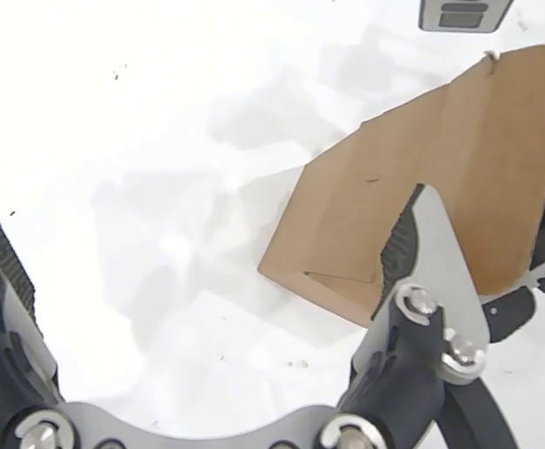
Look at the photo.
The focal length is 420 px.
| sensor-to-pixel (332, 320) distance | 28 centimeters |
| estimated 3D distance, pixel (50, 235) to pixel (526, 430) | 33 centimeters |
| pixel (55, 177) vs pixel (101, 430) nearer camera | Pixel (101, 430) |
